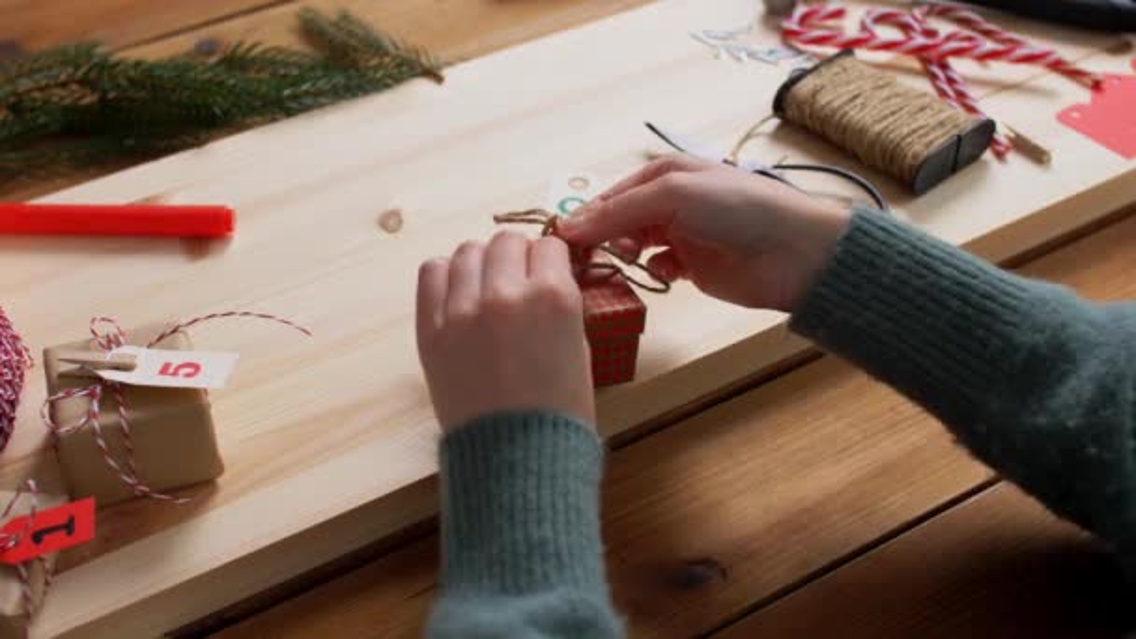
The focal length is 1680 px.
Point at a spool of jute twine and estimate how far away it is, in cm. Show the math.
Pixel: (884, 120)
Opposite edges: (783, 85), (979, 156)
Apparent size = √((979 − 783)² + (156 − 85)²) = 208 px
Physical size ≈ 11.0 cm
Distance from the camera = focal length × physical size ÷ apparent size = 1680 × 11.0 ÷ 208 = 88.8 cm
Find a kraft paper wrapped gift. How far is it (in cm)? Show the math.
Pixel: (150, 425)
Opposite edges: (47, 389), (223, 466)
Apparent size = √((223 − 47)² + (466 − 389)²) = 192 px
Physical size ≈ 8.1 cm
Distance from the camera = focal length × physical size ÷ apparent size = 1680 × 8.1 ÷ 192 = 70.9 cm
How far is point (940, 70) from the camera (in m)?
0.963
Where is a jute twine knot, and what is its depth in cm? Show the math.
Pixel: (587, 253)
Opposite edges: (497, 213), (669, 290)
Apparent size = √((669 − 497)² + (290 − 213)²) = 188 px
Physical size ≈ 8.9 cm
Distance from the camera = focal length × physical size ÷ apparent size = 1680 × 8.9 ÷ 188 = 79.5 cm
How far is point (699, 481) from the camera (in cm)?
77.7
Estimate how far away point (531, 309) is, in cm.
70.3
